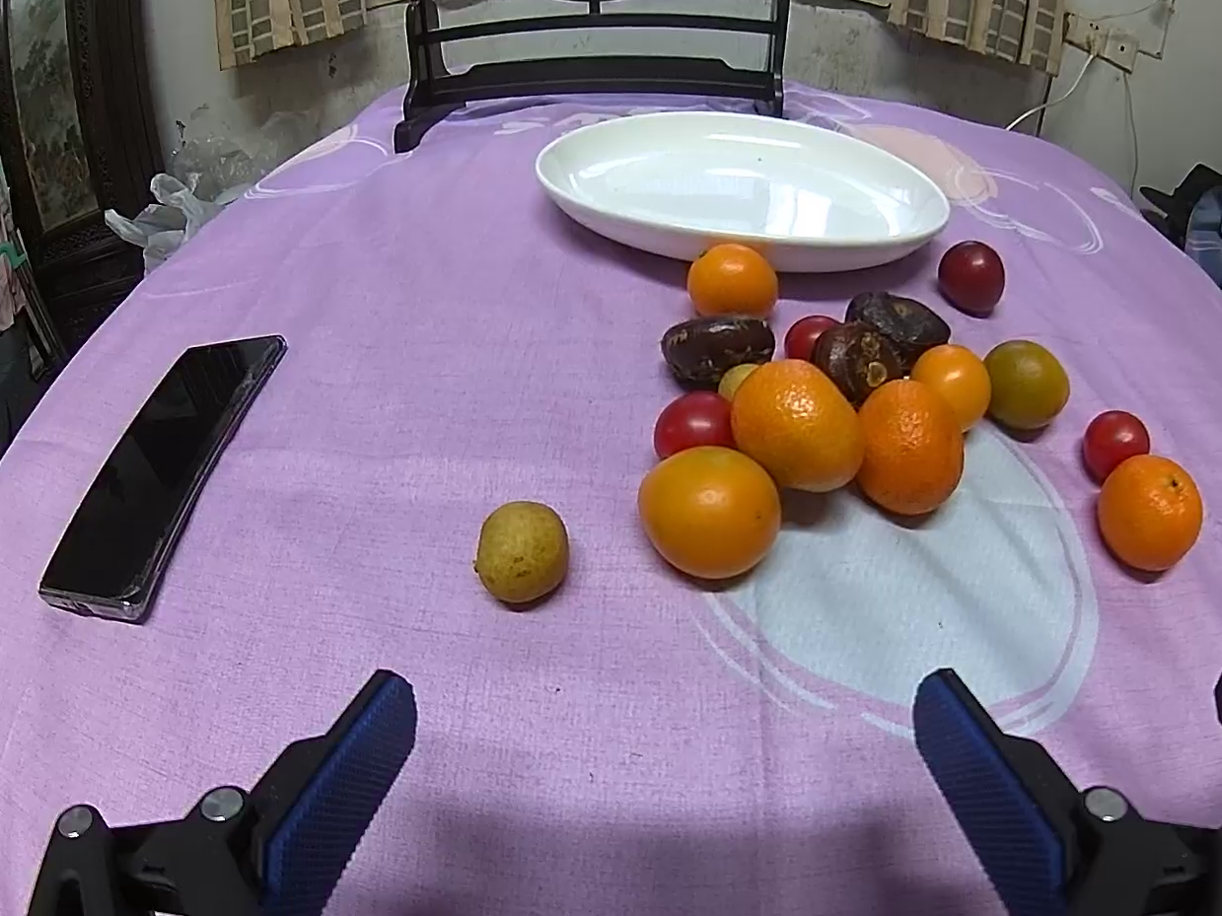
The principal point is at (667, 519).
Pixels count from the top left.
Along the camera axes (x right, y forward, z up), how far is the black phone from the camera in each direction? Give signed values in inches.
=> (-8.0, 8.6, 1.9)
